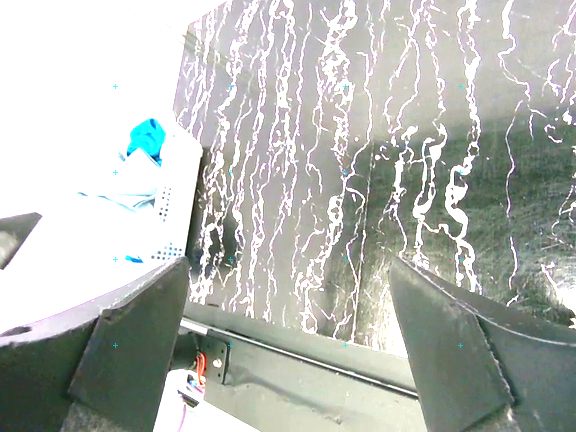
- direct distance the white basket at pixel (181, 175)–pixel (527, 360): 0.720m
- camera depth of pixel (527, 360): 0.063m
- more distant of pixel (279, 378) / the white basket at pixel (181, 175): the white basket at pixel (181, 175)
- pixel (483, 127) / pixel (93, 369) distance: 0.449m
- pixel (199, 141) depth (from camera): 0.793m
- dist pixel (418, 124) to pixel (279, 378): 0.415m
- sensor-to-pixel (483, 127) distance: 0.409m
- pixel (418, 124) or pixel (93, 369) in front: pixel (93, 369)
